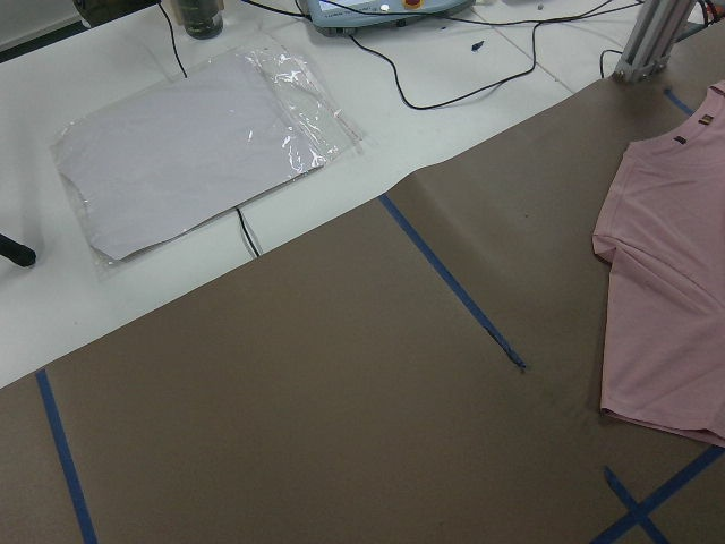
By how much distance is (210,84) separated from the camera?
873mm

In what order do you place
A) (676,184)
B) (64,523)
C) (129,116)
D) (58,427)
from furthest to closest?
(129,116), (676,184), (58,427), (64,523)

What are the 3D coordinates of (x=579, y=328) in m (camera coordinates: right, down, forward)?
(0.214, 0.052, 0.521)

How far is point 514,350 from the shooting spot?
51.1 cm

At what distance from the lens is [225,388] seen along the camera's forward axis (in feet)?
1.657

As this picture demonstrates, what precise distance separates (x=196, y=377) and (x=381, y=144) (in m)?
0.450

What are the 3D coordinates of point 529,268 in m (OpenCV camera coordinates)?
(0.176, -0.008, 0.557)

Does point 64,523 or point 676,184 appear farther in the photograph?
point 676,184

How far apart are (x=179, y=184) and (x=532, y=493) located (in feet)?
1.992

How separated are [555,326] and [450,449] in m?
0.163

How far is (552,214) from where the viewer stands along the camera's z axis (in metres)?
0.591

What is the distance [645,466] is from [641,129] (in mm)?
409

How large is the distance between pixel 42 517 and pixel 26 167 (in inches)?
22.09

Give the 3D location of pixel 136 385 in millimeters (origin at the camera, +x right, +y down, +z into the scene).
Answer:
(-219, 107, 510)

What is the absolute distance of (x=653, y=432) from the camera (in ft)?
1.536

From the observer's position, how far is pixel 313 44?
919 millimetres

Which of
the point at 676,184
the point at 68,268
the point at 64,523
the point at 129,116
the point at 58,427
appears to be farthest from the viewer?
the point at 129,116

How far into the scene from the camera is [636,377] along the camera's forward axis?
49.2 centimetres

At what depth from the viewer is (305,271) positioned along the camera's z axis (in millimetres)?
565

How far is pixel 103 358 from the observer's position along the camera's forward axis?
526 mm

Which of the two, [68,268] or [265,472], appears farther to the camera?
[68,268]

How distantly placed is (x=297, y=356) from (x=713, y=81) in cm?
64.6

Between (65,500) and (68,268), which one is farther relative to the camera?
(68,268)
